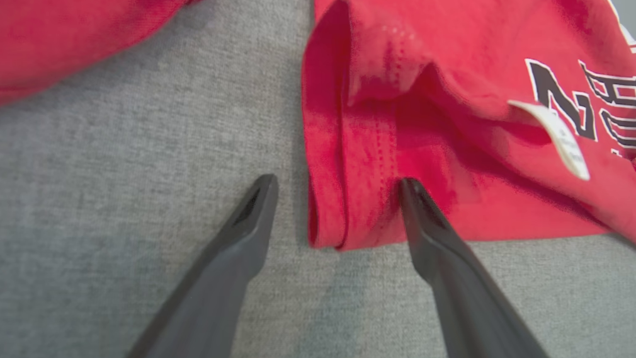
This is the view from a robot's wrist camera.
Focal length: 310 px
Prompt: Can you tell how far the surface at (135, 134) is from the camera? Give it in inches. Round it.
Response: Close to 3 in.

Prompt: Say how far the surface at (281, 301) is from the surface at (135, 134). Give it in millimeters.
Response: Straight line: 62 mm.

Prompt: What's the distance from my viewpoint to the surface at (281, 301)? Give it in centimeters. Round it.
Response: The camera is 9 cm from the surface at (281, 301).

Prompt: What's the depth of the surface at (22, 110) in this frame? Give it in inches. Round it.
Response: The depth is 3 in.

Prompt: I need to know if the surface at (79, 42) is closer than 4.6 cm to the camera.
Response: No

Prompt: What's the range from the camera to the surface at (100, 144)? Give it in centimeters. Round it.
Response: The depth is 8 cm.

